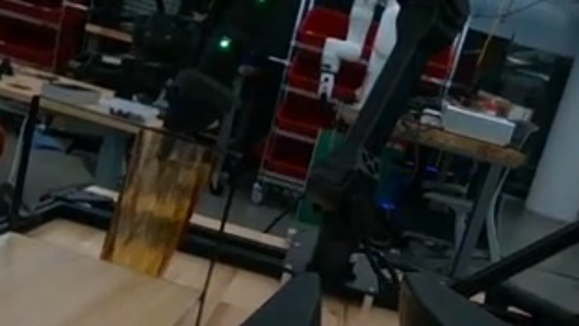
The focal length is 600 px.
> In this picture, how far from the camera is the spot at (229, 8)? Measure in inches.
23.5 inches
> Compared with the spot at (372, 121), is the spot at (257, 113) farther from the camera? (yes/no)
Yes
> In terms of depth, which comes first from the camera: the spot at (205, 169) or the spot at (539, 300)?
The spot at (205, 169)
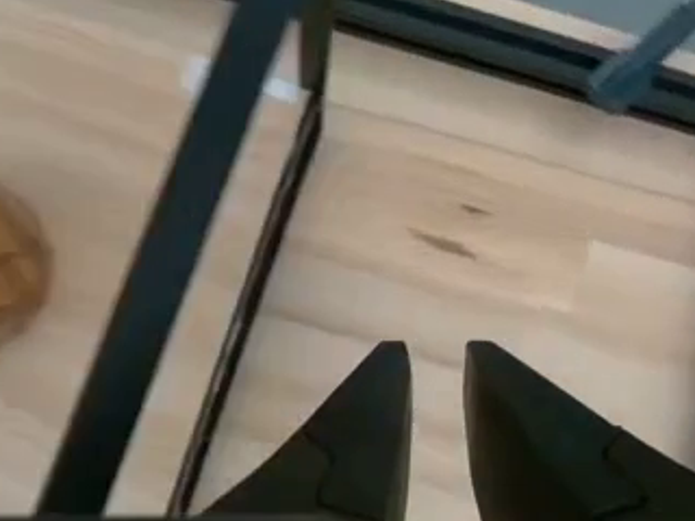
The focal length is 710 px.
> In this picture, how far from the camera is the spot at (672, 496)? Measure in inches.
2.4 inches
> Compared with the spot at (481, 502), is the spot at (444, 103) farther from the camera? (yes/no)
Yes
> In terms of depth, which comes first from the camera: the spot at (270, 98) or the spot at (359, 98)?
The spot at (270, 98)
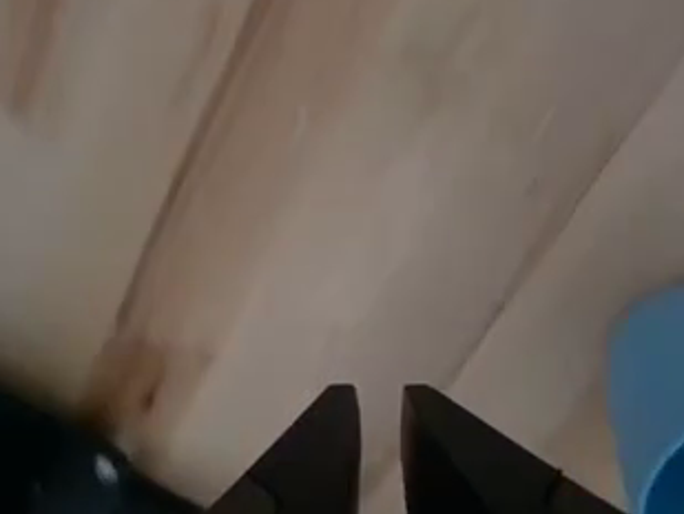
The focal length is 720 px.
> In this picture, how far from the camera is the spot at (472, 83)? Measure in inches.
10.4 inches
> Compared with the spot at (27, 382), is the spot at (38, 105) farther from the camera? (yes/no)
No
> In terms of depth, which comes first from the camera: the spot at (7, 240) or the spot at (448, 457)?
The spot at (448, 457)
